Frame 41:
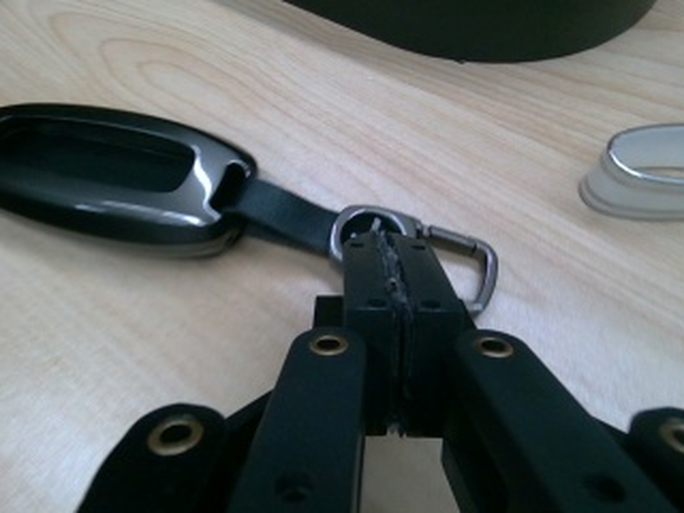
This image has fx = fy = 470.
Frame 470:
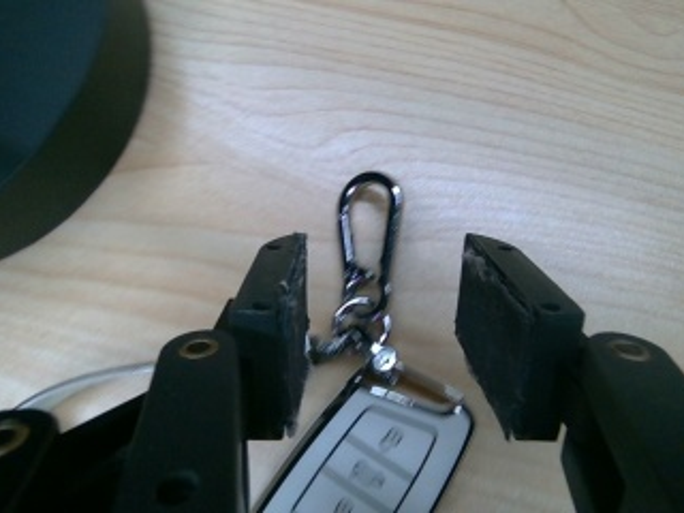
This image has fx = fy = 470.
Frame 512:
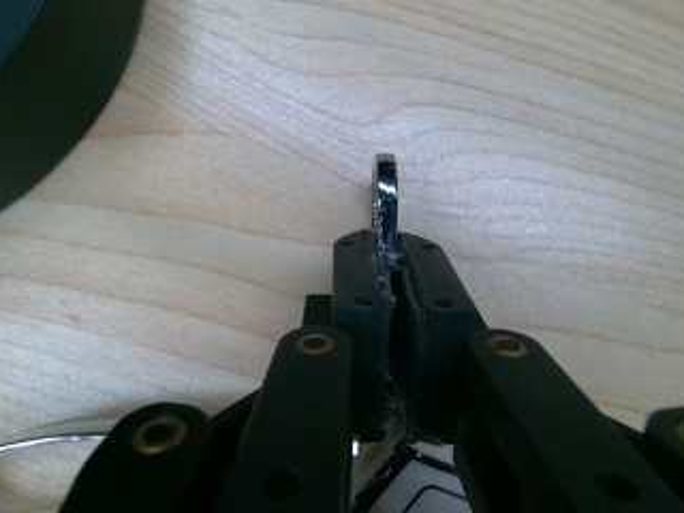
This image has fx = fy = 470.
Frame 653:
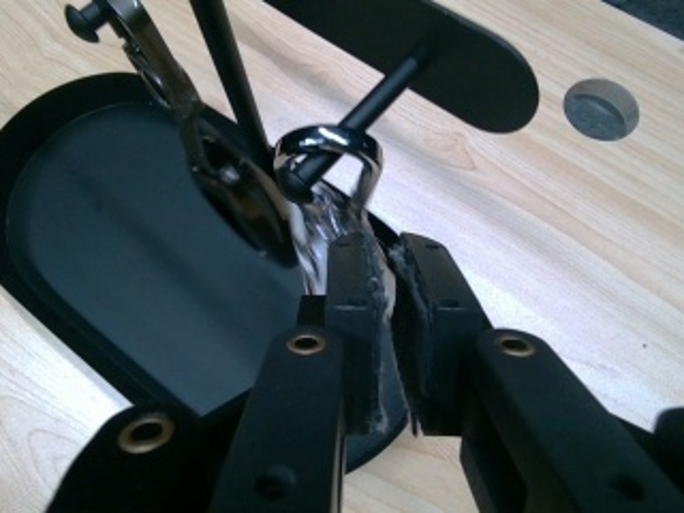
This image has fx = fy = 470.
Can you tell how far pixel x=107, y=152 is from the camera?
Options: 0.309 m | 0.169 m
0.309 m
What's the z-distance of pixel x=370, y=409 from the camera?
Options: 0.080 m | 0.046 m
0.080 m
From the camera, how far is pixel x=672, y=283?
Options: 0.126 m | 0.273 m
0.273 m
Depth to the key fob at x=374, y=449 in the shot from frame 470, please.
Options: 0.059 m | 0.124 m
0.124 m
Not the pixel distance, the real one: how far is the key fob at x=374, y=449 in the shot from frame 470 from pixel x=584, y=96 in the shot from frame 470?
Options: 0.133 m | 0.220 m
0.133 m
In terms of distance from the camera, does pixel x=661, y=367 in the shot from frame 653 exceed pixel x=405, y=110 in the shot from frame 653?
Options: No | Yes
No
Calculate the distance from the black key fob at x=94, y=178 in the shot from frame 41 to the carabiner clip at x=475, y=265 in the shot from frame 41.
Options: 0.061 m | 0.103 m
0.103 m
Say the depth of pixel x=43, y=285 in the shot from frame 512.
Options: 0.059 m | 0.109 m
0.109 m
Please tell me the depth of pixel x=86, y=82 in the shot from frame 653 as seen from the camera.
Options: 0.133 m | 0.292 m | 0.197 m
0.292 m
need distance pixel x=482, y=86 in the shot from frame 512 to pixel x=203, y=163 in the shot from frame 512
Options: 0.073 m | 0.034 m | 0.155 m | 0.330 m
0.073 m
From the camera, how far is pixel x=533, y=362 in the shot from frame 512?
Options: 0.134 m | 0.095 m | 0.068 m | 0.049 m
0.068 m
